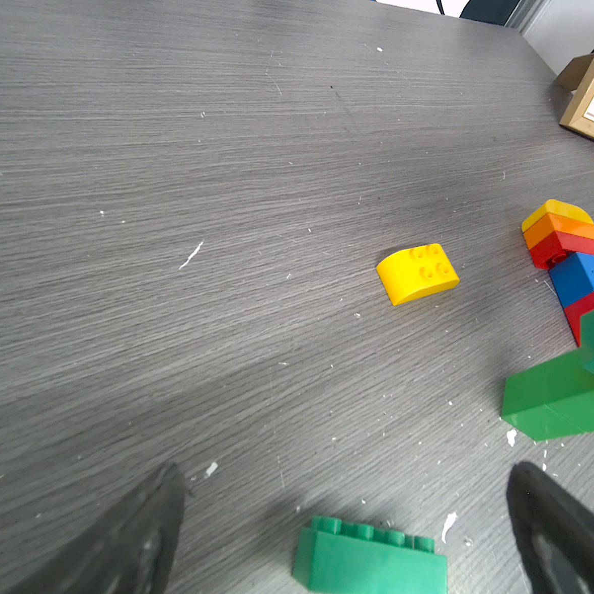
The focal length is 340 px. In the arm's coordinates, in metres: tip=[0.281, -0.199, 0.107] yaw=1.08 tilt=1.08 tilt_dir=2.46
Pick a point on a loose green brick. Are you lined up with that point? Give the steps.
Loose green brick: at (370, 565)
Going straight down, the gripper lands at: (277, 503)
Offset right in the image ≈ 0.035 m
Offset up in the image ≈ -0.022 m
Image right, in the arm's axes = (cos(yaw), sin(yaw)) = (cos(1.08), sin(1.08)) = (0.471, 0.882)
Image up, in the arm's axes = (-sin(yaw), cos(yaw)) = (-0.882, 0.471)
Move = offset right × image right + offset up × image up = 0.035 × (0.471, 0.882) + (-0.022) × (-0.882, 0.471) = (0.036, 0.021) m
Goal = tip + move = (0.281, -0.199) + (0.036, 0.021) = (0.317, -0.178) m
Length of the move = √(0.036² + 0.021²) = 0.042 m
Lined up (within 0.02 m)? 0.042 ≥ 0.02, so no
